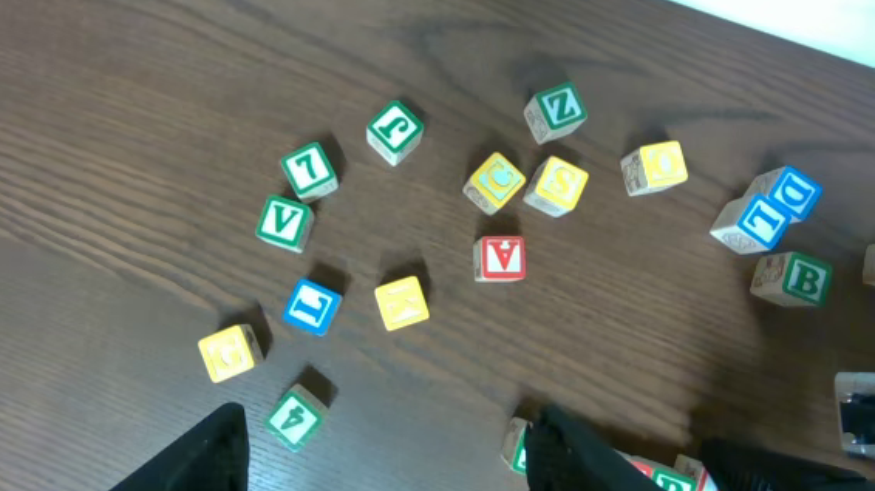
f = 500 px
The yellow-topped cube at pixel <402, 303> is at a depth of 33.8 cm.
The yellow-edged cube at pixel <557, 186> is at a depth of 34.9 cm.
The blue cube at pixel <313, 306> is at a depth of 33.7 cm.
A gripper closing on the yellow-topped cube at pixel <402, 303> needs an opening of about 3.0 cm.
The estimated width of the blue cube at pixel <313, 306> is 3.0 cm.
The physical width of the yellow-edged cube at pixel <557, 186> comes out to 3.5 cm.
